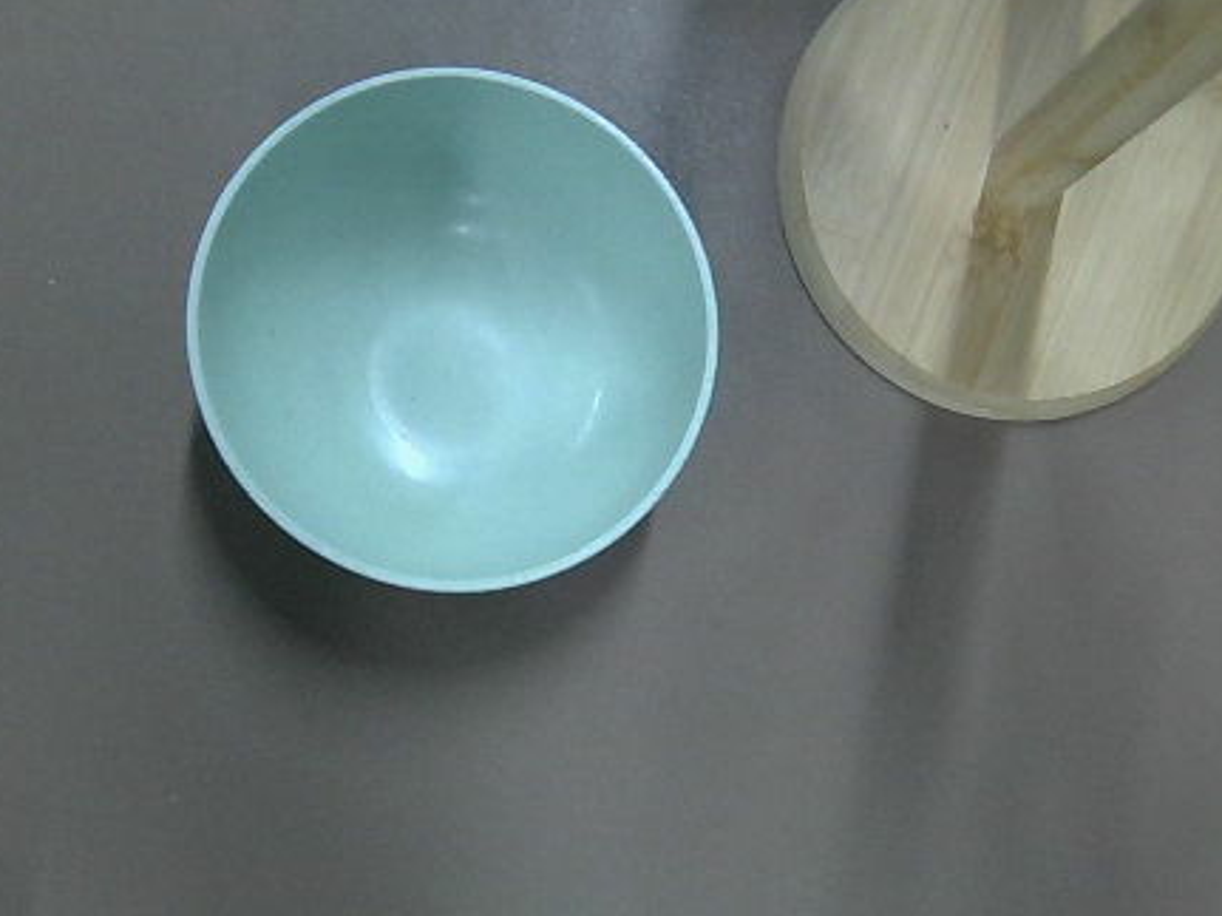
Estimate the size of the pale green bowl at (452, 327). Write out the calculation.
True size ≈ 13.4 cm
Edges: (185, 331), (718, 331)
Apparent size = 718 - 185 = 533 px
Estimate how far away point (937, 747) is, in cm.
39.8
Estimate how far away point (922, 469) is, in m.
0.40
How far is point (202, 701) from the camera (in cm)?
37.8
